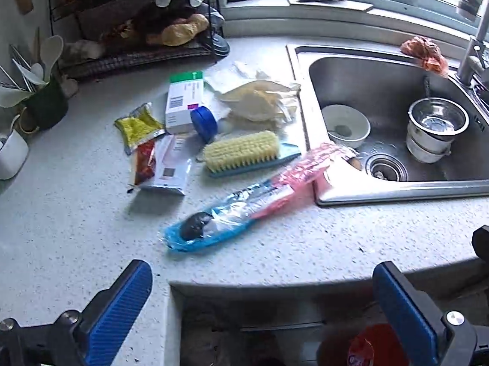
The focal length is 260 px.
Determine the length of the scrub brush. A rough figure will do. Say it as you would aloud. four inches
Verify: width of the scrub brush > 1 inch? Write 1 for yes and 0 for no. 1
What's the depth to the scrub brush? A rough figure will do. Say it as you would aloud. twelve inches
